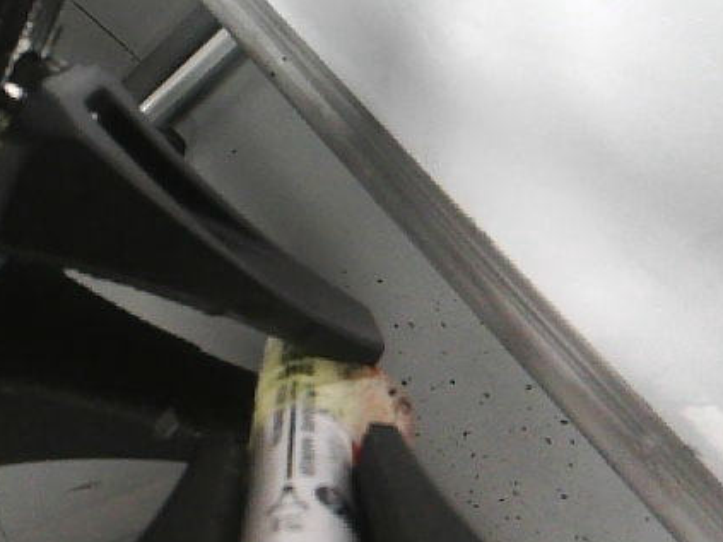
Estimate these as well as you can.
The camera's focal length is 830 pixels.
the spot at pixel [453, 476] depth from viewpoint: 1074 millimetres.
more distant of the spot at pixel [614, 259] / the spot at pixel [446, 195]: The spot at pixel [446, 195].
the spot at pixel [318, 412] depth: 120 millimetres.
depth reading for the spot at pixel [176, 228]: 136 millimetres.
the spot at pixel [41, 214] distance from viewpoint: 127 millimetres.
